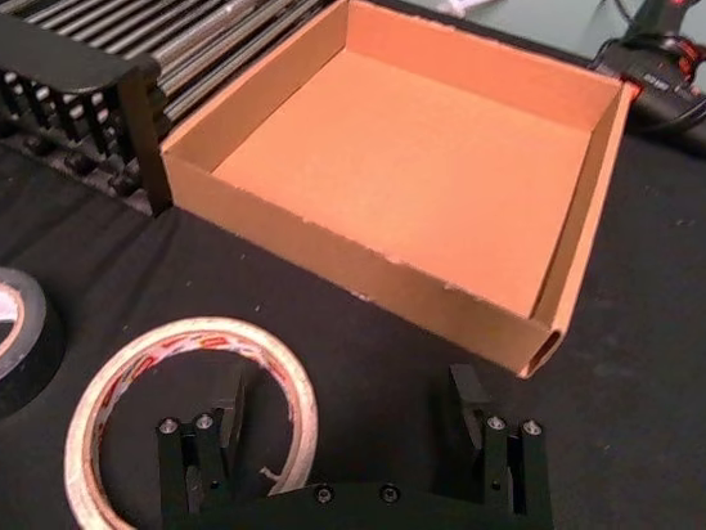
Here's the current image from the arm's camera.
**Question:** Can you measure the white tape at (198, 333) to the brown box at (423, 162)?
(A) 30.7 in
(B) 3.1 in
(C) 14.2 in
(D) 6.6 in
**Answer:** (D)

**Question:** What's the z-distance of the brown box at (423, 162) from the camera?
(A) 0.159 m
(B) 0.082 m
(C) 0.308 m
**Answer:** (C)

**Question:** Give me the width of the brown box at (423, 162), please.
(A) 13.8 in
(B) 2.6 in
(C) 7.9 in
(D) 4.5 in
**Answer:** (C)

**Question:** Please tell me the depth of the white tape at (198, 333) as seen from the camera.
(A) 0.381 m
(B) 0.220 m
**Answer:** (B)

